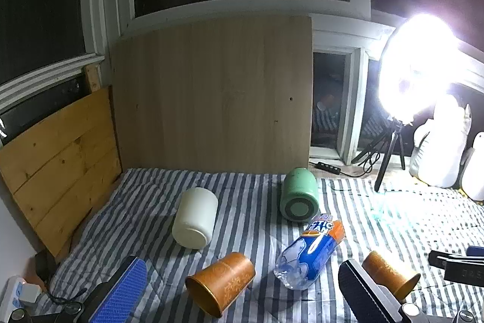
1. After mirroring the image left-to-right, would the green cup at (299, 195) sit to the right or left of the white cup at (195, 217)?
left
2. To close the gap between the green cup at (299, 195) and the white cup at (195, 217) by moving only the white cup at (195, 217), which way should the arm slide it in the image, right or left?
right
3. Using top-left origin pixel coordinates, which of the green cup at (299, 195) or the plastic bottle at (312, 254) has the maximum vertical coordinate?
the plastic bottle
